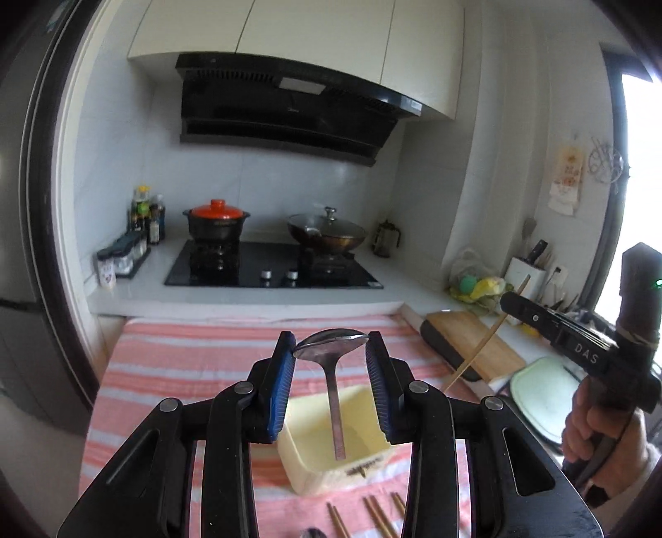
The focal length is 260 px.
Which sits further from the lens, pixel (488, 256) or pixel (444, 469)?
=> Pixel (488, 256)
Which sits further from the lens, pixel (256, 473) or pixel (302, 447)?
=> Pixel (302, 447)
Which sits further from the lens, pixel (329, 414) or pixel (328, 313)?
=> Pixel (328, 313)
Camera-to-pixel (444, 174) range?
=> Approximately 93.5 centimeters
